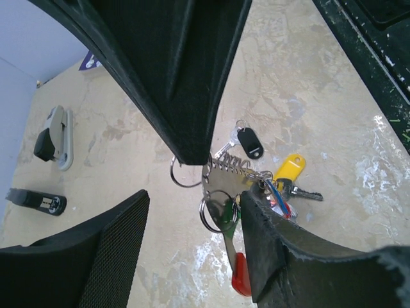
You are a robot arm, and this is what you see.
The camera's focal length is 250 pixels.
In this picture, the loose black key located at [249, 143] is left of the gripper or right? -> right
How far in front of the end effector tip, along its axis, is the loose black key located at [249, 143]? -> about 15 centimetres
